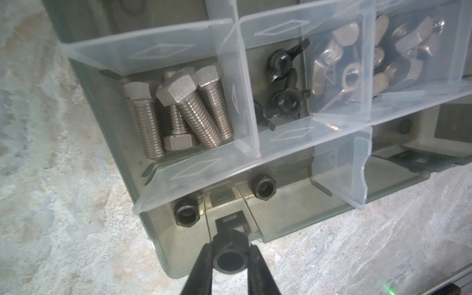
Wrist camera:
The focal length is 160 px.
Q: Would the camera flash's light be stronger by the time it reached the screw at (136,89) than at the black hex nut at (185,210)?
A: yes
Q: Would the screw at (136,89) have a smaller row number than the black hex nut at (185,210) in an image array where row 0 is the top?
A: yes
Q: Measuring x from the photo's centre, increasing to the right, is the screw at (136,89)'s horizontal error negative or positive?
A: negative
